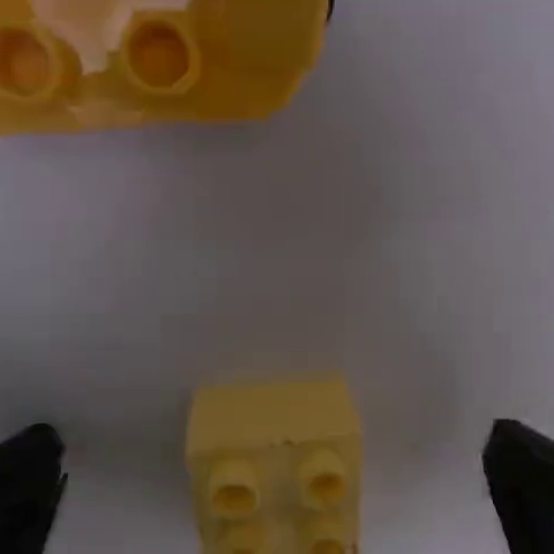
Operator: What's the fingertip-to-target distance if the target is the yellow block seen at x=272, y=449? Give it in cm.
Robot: 1.8 cm.
